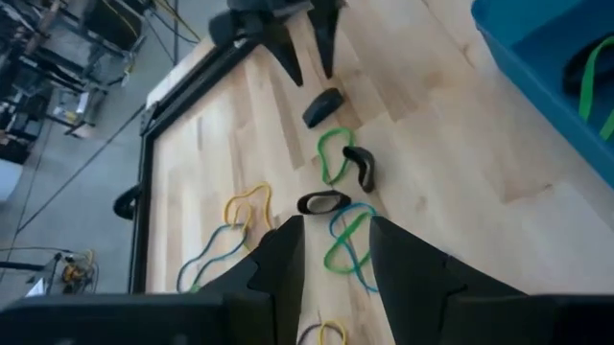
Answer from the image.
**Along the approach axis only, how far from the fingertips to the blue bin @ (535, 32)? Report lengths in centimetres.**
Approximately 19.7 cm.

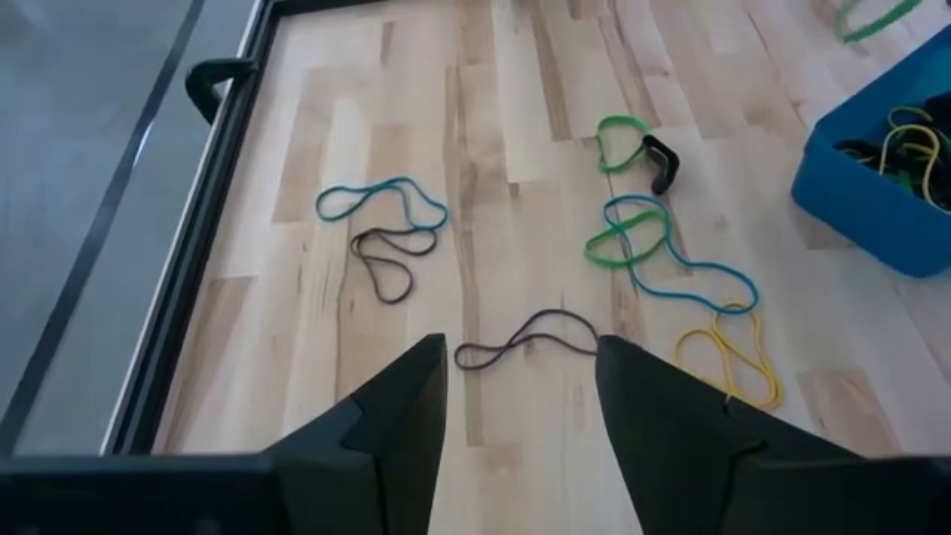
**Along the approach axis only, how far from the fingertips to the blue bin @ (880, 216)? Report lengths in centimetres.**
Approximately 22.3 cm.

